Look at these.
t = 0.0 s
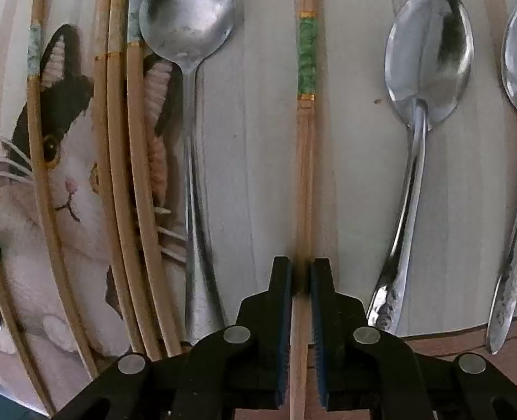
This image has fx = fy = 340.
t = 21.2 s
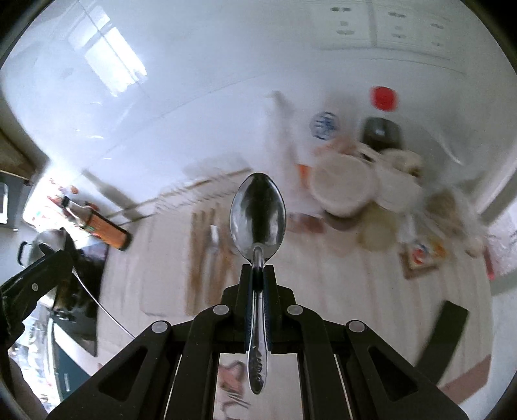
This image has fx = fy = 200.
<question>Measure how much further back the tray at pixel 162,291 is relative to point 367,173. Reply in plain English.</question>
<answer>Relative to point 367,173, the tray at pixel 162,291 is further back by 21 cm.</answer>
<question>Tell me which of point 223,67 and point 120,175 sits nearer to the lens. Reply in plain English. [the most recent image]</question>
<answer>Looking at point 223,67 and point 120,175, the camera sits closer to point 223,67.</answer>
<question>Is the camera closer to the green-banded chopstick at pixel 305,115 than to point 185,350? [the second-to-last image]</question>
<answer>Yes.</answer>
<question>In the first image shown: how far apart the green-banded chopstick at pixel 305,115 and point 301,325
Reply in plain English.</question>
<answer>The real-world distance between the green-banded chopstick at pixel 305,115 and point 301,325 is approximately 8 cm.</answer>
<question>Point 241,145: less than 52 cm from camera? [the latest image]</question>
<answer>Yes.</answer>
